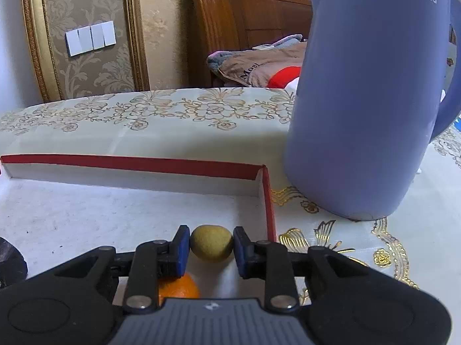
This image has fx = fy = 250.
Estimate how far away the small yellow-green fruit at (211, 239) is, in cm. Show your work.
Actual span ~ 2.1 cm
Edges: (210, 262), (212, 224)
Span in the image = sqrt((212 - 210)**2 + (262 - 224)**2) = 38 px
Distance from the camera = focal length * actual span / span in the image = 250 * 2.1 / 38 = 13.8 cm
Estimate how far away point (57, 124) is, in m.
0.365
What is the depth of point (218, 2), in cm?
89.5
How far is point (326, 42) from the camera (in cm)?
16.0
